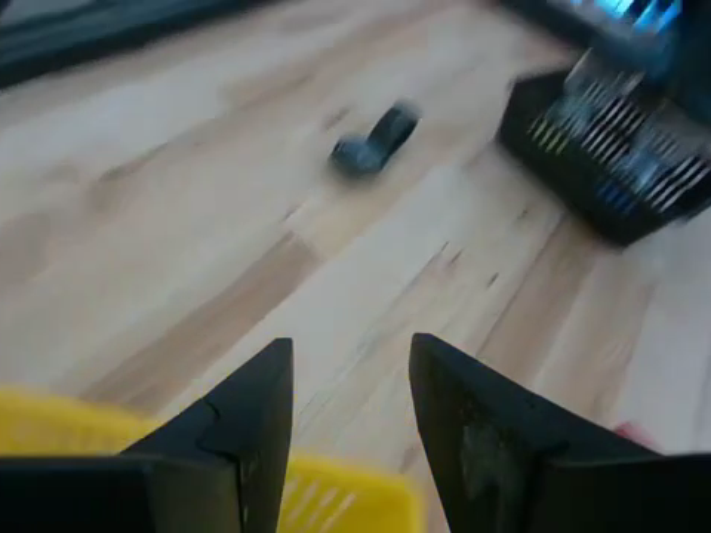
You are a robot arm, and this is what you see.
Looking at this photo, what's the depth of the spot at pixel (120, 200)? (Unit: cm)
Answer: 26.3 centimeters.
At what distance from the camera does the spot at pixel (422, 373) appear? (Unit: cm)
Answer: 9.7 centimeters.
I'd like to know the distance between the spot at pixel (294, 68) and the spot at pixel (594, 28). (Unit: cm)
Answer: 41.4 centimeters.
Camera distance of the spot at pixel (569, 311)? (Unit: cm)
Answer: 31.8 centimeters.
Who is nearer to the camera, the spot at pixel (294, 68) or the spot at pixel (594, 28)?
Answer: The spot at pixel (294, 68).
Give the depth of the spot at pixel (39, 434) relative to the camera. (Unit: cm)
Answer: 14.1 centimeters.
